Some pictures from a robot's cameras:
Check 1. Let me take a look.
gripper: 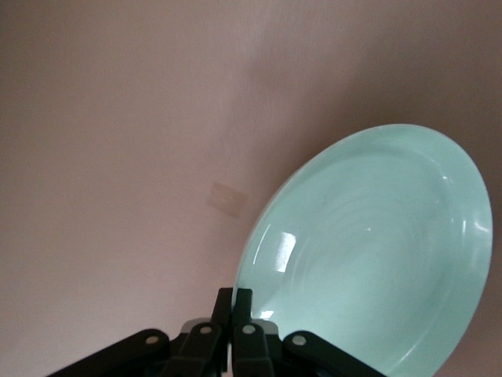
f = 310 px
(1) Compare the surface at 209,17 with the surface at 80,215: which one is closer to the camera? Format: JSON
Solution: {"estimate": "surface at 209,17"}
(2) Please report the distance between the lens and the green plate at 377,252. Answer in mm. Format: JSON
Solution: {"estimate_mm": 185}
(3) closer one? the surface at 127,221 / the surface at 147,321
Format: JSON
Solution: {"estimate": "surface at 127,221"}
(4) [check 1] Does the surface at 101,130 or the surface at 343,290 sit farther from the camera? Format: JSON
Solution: {"estimate": "surface at 101,130"}
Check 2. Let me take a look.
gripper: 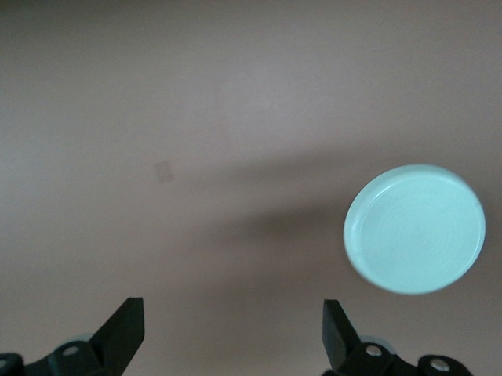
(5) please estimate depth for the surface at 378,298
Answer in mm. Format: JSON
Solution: {"estimate_mm": 479}
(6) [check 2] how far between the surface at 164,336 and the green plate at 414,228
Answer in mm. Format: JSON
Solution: {"estimate_mm": 435}
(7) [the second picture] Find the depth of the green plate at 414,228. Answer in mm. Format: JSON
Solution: {"estimate_mm": 416}
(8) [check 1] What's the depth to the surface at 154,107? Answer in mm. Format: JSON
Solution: {"estimate_mm": 225}
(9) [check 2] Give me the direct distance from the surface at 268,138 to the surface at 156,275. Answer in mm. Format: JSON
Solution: {"estimate_mm": 282}
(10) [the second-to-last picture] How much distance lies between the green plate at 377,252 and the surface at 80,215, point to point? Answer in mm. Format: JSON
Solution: {"estimate_mm": 242}
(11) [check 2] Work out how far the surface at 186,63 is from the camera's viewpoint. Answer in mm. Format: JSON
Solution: {"estimate_mm": 409}
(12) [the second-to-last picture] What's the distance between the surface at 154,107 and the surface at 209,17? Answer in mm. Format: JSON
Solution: {"estimate_mm": 73}
